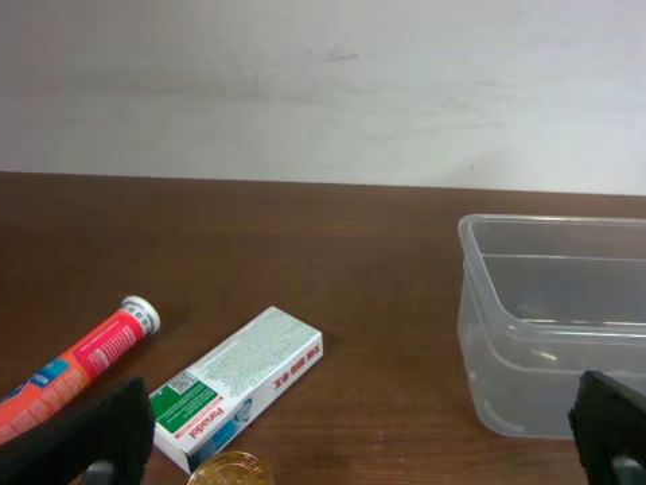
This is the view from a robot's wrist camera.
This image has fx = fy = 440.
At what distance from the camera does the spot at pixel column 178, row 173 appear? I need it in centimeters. Roughly 66.1 centimeters.
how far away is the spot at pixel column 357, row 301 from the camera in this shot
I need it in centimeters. Roughly 40.1 centimeters.
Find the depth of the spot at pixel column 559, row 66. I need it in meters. Roughly 0.525 meters.
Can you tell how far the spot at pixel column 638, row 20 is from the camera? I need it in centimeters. Roughly 48.8 centimeters.
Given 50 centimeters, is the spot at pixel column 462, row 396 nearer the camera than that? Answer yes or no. Yes.
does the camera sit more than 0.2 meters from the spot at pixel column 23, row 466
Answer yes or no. No.
